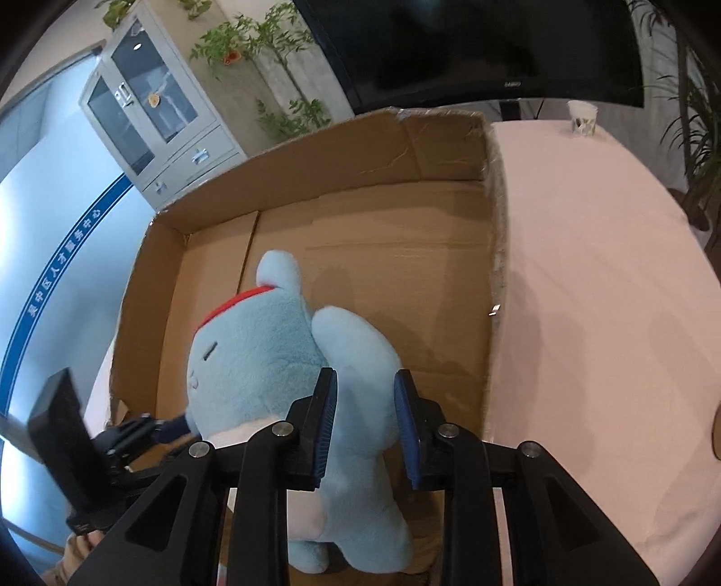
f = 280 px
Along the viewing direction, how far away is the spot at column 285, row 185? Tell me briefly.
The depth is 26.8 centimeters.
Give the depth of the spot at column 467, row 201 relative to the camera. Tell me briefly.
That's 20.2 centimeters.
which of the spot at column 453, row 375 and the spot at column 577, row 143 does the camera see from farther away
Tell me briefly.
I think the spot at column 577, row 143.
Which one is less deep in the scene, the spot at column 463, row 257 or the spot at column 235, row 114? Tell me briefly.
the spot at column 463, row 257
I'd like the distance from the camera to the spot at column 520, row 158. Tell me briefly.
Estimated at 39.1 centimeters.
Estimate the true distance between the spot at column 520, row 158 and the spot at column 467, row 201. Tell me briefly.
32.7 centimeters or so.
